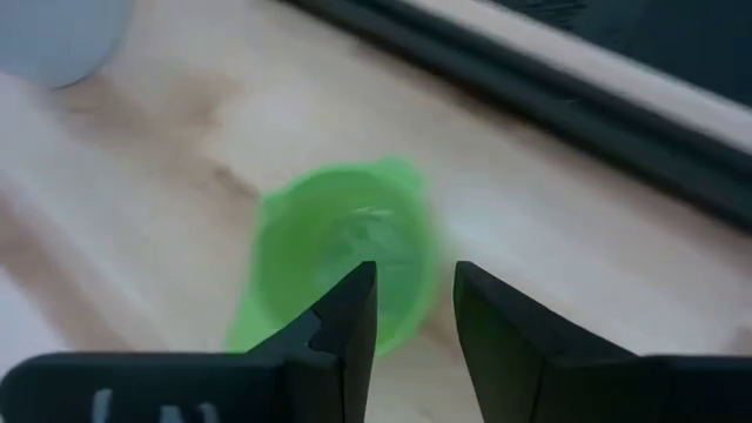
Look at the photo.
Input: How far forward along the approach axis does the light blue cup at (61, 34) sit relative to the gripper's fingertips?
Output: roughly 14.4 centimeters
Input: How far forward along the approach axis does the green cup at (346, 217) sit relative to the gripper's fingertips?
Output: roughly 6.1 centimeters
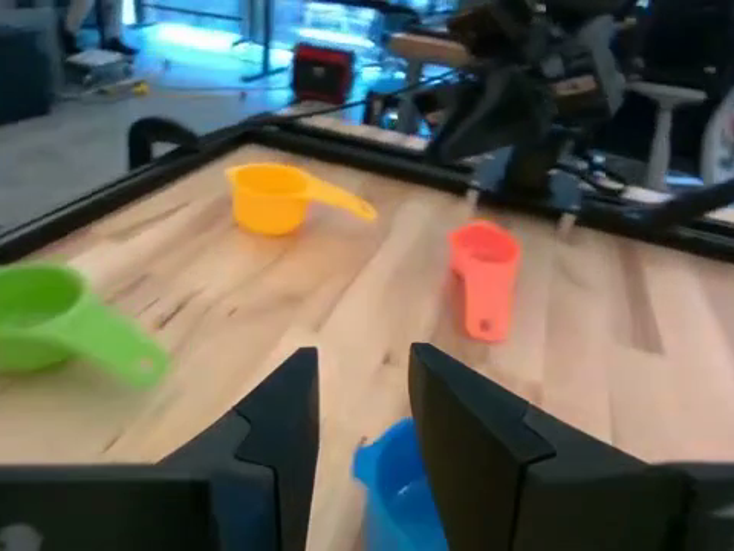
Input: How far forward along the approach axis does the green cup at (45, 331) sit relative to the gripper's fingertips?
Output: roughly 15.5 centimeters
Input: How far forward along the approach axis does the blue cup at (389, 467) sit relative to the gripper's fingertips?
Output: roughly 9.9 centimeters
